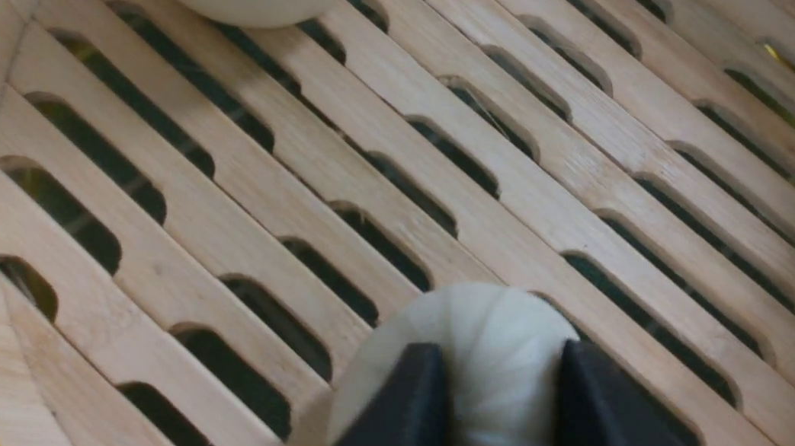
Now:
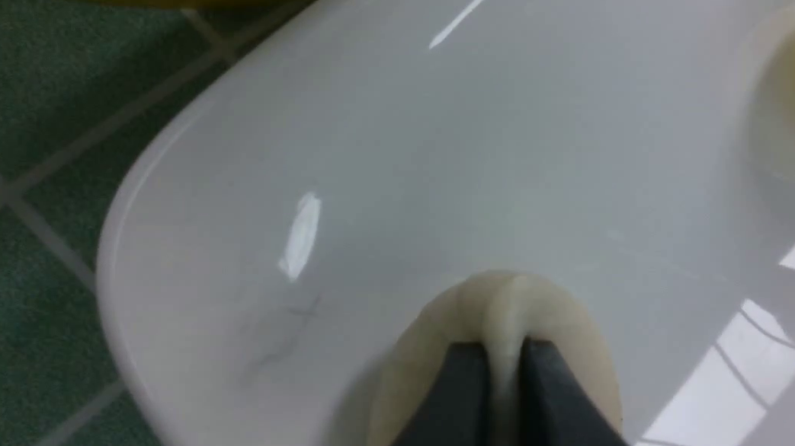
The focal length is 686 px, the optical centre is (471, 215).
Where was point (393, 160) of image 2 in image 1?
out of view
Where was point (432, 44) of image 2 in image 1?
out of view
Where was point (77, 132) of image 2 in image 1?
out of view
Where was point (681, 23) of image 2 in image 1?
out of view
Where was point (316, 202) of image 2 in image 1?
out of view
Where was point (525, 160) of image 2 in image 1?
out of view
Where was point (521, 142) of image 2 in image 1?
out of view
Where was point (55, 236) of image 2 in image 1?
out of view
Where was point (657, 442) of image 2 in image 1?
out of view
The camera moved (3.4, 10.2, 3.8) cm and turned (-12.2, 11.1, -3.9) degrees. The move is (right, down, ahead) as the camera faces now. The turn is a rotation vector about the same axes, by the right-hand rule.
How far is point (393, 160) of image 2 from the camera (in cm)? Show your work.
Match in image 1: out of view, so can't triangulate
Estimated depth ≈ 13.3 cm
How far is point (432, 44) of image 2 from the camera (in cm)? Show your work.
Match in image 1: out of view, so can't triangulate
Estimated depth ≈ 13.6 cm
